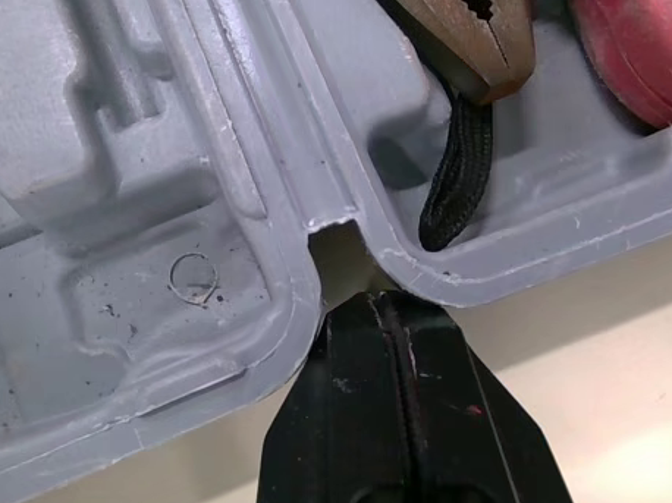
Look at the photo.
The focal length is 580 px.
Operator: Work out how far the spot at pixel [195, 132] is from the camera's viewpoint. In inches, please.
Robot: 3.6 in
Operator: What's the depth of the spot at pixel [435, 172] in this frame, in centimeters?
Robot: 10.3 cm
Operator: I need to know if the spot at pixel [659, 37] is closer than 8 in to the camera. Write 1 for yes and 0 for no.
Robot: 1
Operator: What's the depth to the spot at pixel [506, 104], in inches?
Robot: 4.2 in
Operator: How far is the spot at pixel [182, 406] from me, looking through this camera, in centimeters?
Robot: 7.8 cm
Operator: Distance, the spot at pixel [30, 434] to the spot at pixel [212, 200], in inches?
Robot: 1.8 in
